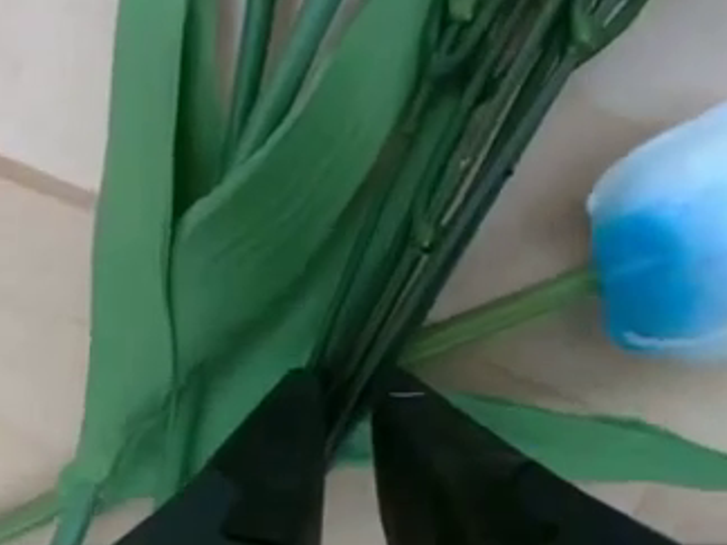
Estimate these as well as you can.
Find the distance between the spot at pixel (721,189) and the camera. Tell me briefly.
Roughly 9.6 cm.
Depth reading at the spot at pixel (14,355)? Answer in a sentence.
It's 12.2 cm away.
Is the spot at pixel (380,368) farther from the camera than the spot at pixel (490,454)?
yes
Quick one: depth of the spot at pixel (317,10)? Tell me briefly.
About 10.6 cm from the camera.
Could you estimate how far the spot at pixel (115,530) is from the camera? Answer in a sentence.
It's about 12.3 cm away.
